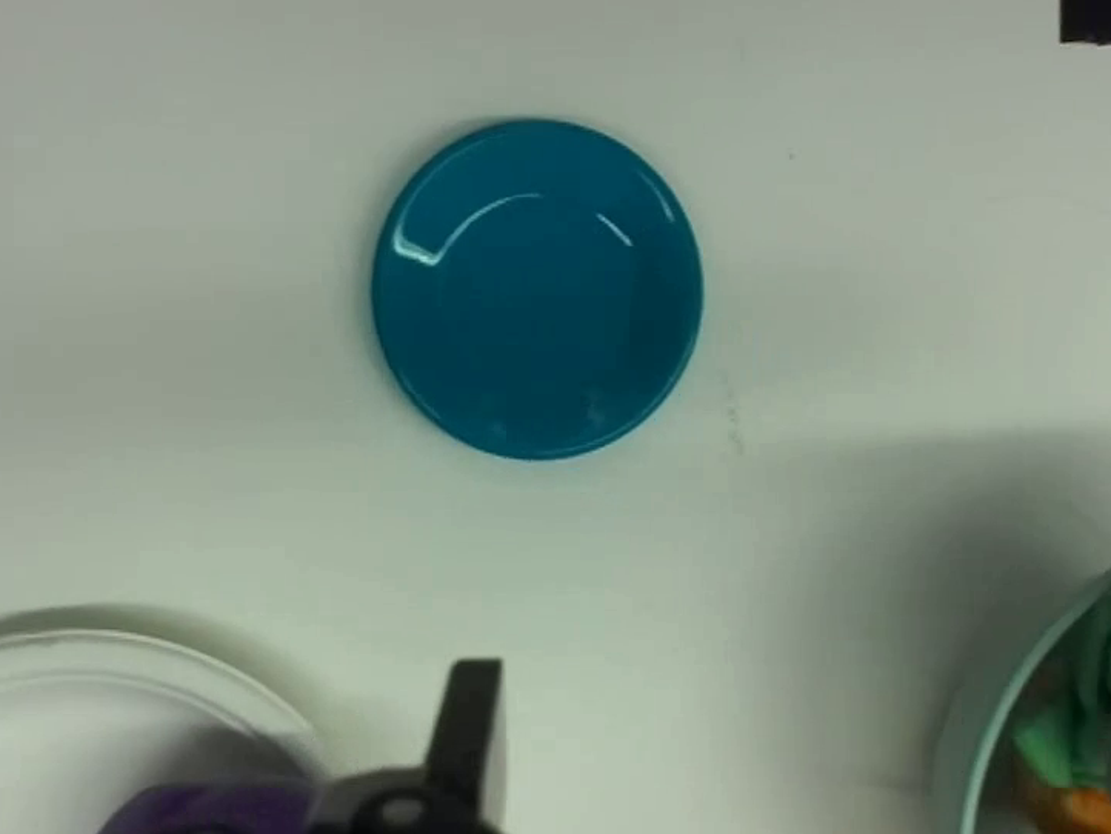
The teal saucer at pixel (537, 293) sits 34.4 centimetres from the camera.
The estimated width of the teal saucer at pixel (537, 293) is 10.1 centimetres.
